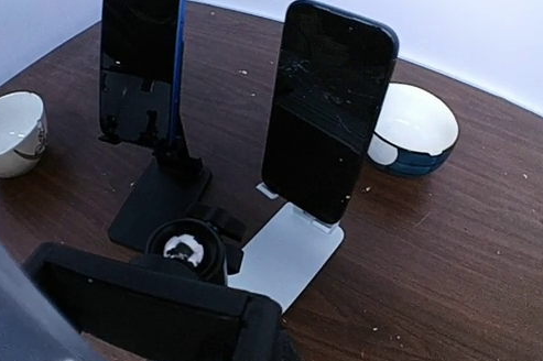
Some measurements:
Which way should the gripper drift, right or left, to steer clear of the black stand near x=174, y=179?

right

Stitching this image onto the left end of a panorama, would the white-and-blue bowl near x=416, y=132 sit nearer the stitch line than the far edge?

yes

